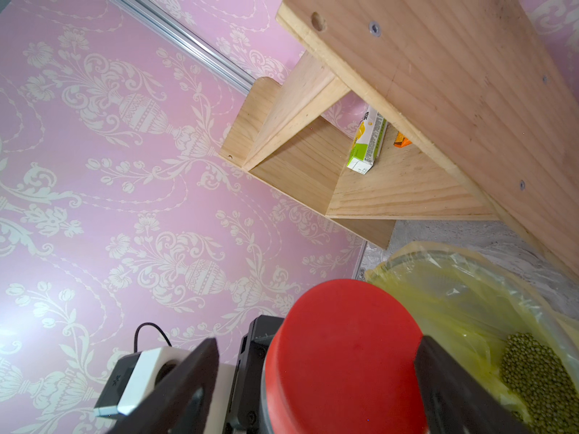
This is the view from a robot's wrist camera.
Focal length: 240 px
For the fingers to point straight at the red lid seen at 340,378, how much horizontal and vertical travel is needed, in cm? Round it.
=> Right: 1 centimeter, down: 0 centimeters
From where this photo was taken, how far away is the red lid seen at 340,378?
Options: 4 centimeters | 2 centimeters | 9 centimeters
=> 9 centimeters
